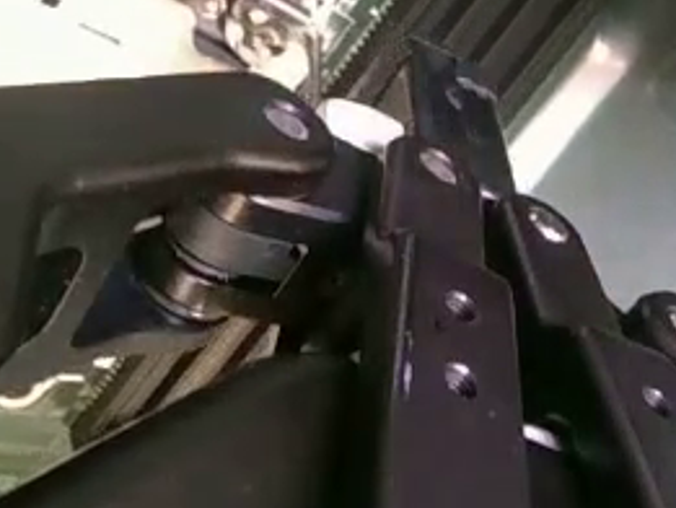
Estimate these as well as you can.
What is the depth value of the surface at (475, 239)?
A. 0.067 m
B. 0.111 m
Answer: B
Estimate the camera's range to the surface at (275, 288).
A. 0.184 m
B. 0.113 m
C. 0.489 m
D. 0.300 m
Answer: B
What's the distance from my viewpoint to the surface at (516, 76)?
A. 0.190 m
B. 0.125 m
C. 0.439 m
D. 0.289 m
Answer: A
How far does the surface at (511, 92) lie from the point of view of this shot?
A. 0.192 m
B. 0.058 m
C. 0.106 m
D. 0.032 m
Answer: A
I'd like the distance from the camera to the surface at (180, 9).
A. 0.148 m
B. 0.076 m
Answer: A
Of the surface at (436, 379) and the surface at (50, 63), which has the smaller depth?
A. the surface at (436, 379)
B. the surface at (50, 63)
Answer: A
